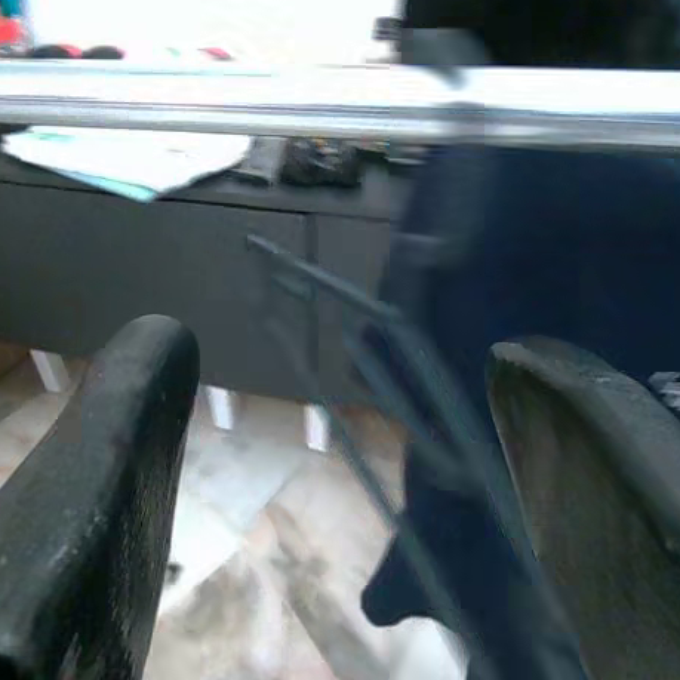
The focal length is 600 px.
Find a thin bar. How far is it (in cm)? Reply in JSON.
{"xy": [480, 95], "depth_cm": 13.2}
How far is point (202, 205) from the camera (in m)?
0.76
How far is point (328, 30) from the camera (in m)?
0.98
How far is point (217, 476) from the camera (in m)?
1.06
